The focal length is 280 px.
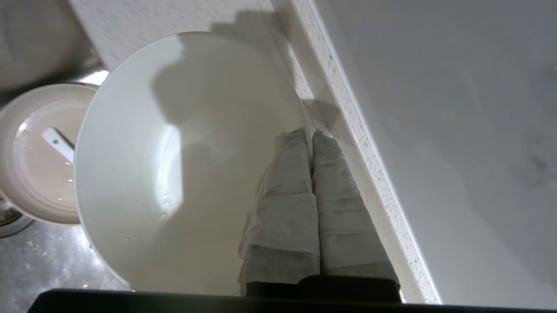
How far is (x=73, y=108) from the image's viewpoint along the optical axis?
0.411 meters

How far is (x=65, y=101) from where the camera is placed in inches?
16.01

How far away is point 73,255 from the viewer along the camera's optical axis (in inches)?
16.84

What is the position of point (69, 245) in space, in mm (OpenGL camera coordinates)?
(-323, -136, -427)

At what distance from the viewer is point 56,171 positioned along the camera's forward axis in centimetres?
41.3

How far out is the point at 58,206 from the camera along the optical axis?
0.414 m

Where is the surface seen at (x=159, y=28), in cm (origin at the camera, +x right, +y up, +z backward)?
(-11.0, 11.9, -25.7)

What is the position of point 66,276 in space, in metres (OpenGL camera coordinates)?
(-0.326, -0.182, -0.425)

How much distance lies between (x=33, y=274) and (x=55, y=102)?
261mm

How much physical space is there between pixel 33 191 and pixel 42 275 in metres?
0.129

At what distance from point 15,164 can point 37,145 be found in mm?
37

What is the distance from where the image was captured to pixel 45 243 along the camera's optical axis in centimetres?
42.3

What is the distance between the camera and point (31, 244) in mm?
421

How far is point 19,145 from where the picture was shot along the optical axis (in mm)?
400

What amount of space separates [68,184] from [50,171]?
3.1cm

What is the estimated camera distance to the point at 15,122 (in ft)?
1.296
